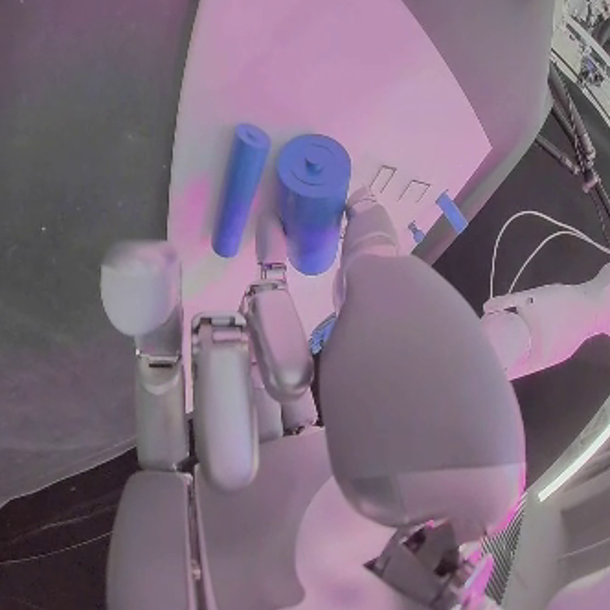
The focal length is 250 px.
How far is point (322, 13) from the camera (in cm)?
6.9
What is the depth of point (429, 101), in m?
0.14
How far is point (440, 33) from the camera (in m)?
0.10
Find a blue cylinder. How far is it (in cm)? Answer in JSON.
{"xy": [248, 153], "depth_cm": 8.1}
